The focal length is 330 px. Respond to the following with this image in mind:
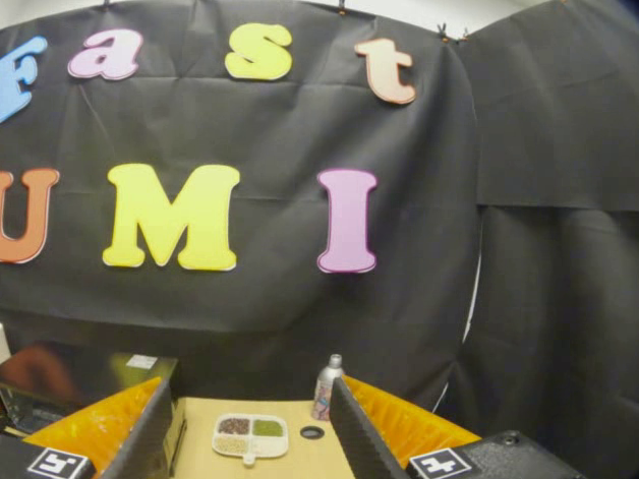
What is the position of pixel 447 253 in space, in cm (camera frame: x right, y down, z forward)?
(37.6, 4.1, 89.5)

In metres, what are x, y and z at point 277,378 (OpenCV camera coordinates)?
(-0.098, 0.419, 0.787)

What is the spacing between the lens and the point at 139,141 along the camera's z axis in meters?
0.710

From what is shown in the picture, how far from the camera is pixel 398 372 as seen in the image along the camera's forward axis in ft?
2.847

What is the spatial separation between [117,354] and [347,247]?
0.610 meters

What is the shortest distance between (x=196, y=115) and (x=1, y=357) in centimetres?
92.1

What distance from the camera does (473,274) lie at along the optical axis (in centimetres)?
91.0

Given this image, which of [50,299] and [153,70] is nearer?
[50,299]

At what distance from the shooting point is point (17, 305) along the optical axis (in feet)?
1.924

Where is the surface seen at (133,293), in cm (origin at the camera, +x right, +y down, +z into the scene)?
(-45.6, 15.1, 70.0)

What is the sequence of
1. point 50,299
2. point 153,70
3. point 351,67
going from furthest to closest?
1. point 351,67
2. point 153,70
3. point 50,299

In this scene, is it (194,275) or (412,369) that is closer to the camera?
(194,275)

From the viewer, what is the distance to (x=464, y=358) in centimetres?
87.2

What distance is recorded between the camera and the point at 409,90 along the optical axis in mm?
911

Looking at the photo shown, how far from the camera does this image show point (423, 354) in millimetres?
884

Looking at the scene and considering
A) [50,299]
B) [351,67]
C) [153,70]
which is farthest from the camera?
[351,67]

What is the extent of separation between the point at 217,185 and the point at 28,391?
2.167 ft

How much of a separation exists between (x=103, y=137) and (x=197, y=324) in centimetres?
62.1

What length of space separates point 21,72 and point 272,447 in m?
1.362

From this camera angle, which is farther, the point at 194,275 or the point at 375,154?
the point at 375,154

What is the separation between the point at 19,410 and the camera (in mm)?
321

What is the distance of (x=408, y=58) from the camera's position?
3.027 ft

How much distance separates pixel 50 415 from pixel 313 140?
0.971 metres
